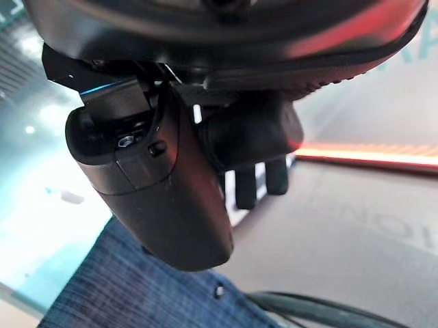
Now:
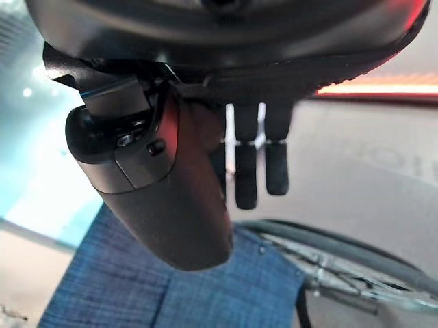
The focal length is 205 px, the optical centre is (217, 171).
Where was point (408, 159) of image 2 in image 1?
[415, 229]
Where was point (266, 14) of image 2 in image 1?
on the gripper
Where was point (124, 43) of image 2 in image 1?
on the gripper
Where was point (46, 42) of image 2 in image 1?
on the gripper
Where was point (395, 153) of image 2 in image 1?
[399, 221]
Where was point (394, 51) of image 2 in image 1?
on the gripper
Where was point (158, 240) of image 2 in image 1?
on the gripper
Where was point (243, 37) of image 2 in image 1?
on the gripper
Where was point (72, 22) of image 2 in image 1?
on the gripper
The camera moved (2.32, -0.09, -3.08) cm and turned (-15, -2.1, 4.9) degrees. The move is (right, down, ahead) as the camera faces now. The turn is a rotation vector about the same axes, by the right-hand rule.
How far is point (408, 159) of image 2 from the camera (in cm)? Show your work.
Match in image 1: (415, 229)
Lens distortion: small
Corrected for the turn = (415, 229) rotated by (15, 2.1, -4.9) degrees = (426, 158)
Disparity in x = 426 − 408 = 18 px
Pixels from centre = 426 − 217 = 209 px
Depth = (focal length × move right − pixels from centre × move ahead) / disparity = (205 × 2.32 − 209 × (-3.08)) / 18 = (475.6 − (-643.72)) / 18 = 1119.32 / 18 = 62.2 cm
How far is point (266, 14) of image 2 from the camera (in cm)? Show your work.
Match in image 1: it moves with the camera, so can't triangulate
Depth ≈ 4.2 cm
